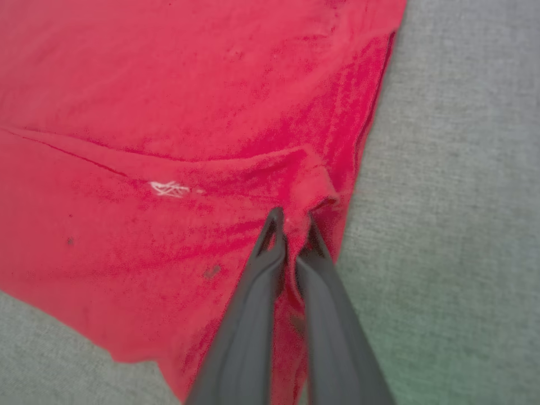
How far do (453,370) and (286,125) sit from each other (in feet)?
0.36

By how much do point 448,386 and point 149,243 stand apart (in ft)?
0.41

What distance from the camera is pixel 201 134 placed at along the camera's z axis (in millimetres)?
133

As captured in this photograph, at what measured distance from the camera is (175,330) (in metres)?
0.11

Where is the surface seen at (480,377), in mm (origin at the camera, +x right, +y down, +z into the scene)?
(69, 58, 84)

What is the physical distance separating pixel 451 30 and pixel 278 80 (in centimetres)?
8.5

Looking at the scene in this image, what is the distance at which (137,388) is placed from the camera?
0.372 ft

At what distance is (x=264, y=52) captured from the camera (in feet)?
0.45

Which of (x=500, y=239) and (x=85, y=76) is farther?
(x=85, y=76)

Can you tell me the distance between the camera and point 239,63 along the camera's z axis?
139mm

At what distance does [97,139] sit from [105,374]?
0.368ft

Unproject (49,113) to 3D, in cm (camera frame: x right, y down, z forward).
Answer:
(-12.9, -5.2, 16.4)

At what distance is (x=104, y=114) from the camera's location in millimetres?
152

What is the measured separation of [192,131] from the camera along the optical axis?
13.5 cm

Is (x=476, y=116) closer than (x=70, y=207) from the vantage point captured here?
Yes

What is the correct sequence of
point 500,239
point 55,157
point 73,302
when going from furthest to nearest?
point 55,157 → point 73,302 → point 500,239

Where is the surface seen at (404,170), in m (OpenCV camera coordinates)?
(0.053, -0.013, 0.106)

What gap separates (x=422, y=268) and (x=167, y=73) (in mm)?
154

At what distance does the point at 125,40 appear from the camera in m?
0.17

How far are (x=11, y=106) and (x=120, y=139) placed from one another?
9.7cm

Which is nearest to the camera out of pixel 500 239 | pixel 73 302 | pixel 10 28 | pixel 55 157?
pixel 500 239

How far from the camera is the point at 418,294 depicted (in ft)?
0.31

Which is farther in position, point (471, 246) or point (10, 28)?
point (10, 28)
